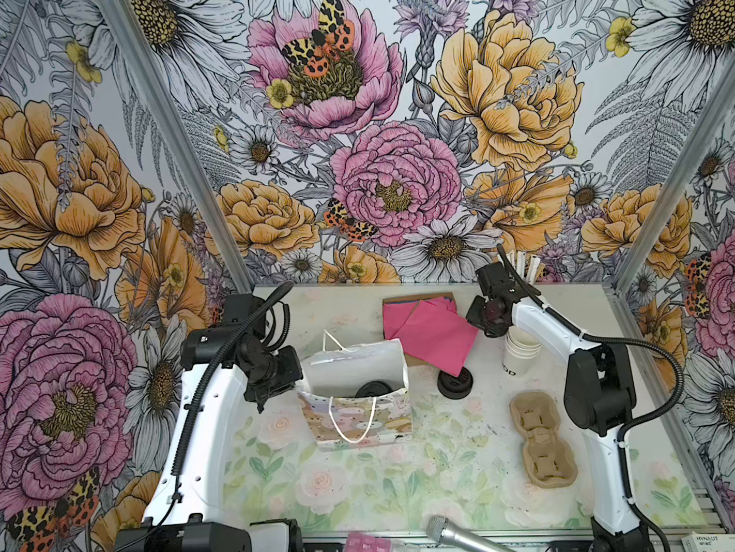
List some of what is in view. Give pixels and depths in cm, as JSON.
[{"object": "pink plastic clip box", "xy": [367, 547], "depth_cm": 75.6}, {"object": "silver microphone", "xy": [439, 528], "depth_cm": 75.8}]
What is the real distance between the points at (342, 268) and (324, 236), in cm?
12.8
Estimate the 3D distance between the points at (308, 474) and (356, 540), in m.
0.182
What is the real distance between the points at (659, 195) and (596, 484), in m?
0.788
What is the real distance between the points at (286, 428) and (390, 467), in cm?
26.8
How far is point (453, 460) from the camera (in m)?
0.887
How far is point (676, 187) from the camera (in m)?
0.986
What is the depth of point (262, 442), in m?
0.908
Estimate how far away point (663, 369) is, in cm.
108.5
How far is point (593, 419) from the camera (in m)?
0.594
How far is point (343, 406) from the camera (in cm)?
71.7
